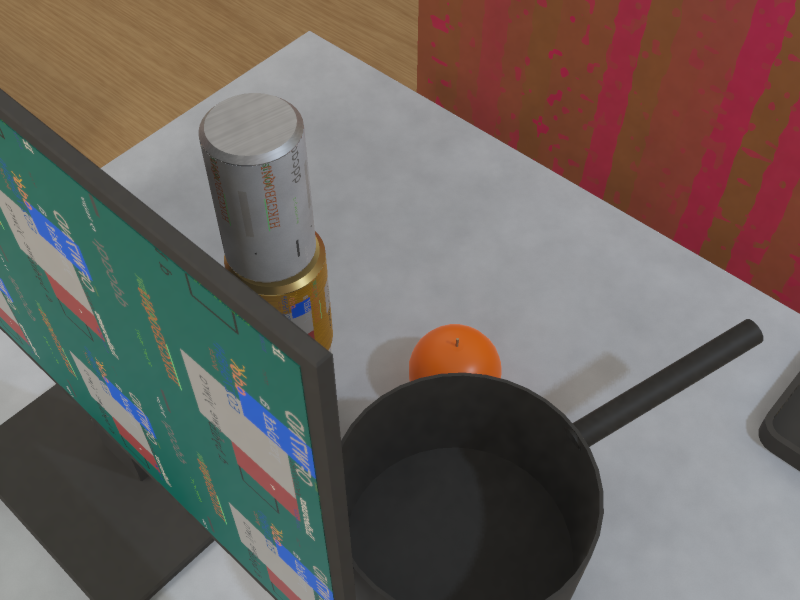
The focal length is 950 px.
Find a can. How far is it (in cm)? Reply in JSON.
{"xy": [260, 185], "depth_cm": 59.4}
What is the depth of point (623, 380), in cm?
88.6
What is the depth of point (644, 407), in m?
0.729
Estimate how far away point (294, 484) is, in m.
0.438
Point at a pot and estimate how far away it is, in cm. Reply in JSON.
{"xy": [490, 482], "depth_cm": 81.7}
